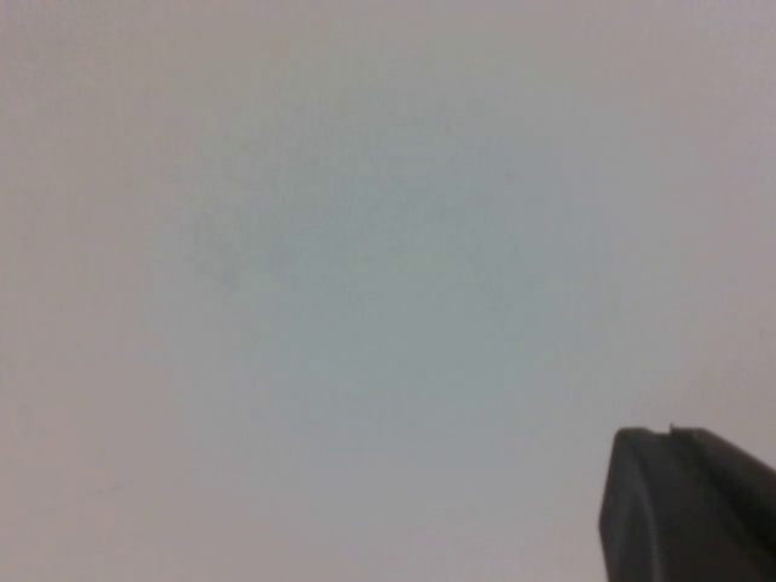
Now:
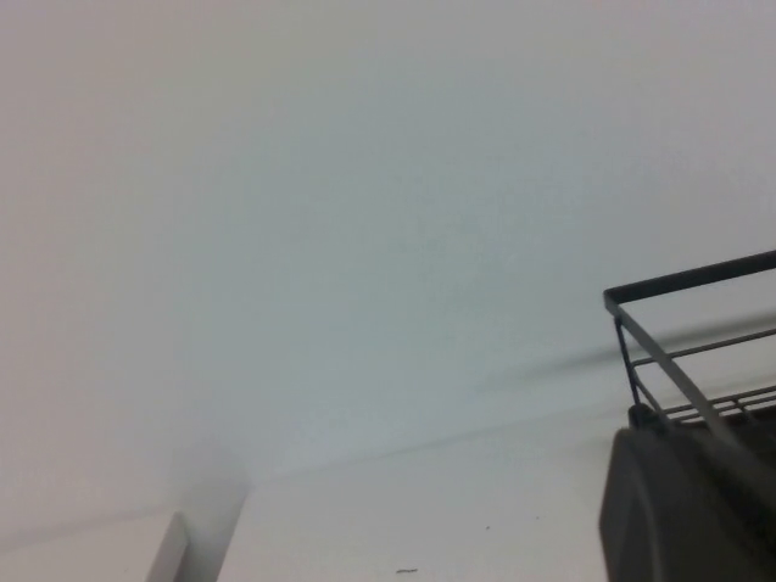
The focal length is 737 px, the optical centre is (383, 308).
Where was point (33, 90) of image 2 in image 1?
[195, 391]
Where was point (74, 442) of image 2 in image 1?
out of view
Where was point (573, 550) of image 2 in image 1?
out of view
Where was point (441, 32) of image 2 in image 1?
[552, 310]
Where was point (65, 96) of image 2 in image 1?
[221, 394]
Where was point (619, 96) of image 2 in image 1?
[733, 351]
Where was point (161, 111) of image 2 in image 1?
[304, 398]
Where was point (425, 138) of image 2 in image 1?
[547, 401]
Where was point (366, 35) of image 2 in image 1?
[483, 319]
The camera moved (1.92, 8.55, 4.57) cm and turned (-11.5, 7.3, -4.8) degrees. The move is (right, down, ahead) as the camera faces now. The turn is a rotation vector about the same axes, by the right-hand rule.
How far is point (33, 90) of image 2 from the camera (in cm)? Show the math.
In image 1: (195, 391)
Lens distortion: small
With the camera's turn undone = (195, 391) rotated by (11.5, -7.3, 4.8) degrees = (91, 222)
Parallax in y = 222 - 90 = 132 px
Pixels from centre = 222 - 308 = -86 px
Depth = (focal length × move down - pixels from centre × move ahead) / parallax = (737 × 8.55 - (-86) × 4.57) / 132 = (6301.35 - (-393.02)) / 132 = 6694.37 / 132 = 50.7 cm
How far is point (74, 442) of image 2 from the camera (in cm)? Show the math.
In image 1: out of view, so can't triangulate
Estimated depth ≈ 61.7 cm
